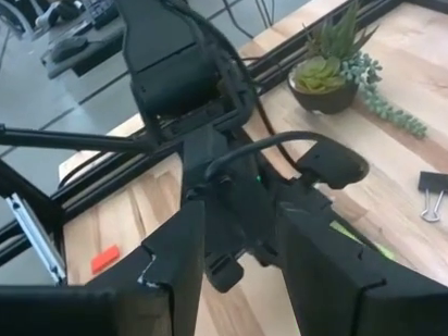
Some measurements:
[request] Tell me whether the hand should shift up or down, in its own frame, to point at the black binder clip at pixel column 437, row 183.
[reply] Down.
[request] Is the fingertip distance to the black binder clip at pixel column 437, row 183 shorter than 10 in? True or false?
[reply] False.
